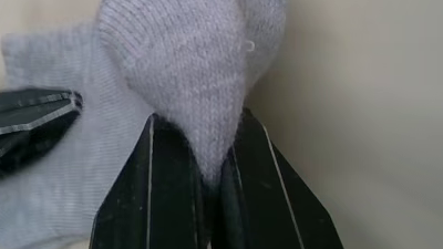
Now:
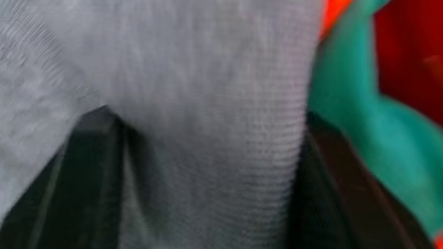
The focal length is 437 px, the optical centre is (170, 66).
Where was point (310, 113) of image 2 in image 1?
on the gripper
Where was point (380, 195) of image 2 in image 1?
on the gripper
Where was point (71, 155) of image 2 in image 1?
on the gripper
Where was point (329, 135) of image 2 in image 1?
on the gripper
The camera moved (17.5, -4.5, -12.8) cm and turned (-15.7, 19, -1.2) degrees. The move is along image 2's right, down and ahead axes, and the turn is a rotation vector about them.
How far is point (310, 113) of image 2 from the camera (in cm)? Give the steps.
Match in image 1: it moves with the camera, so can't triangulate
Depth by eye ≈ 7.8 cm
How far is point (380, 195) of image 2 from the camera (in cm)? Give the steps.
Match in image 1: it moves with the camera, so can't triangulate
Depth by eye ≈ 6.5 cm
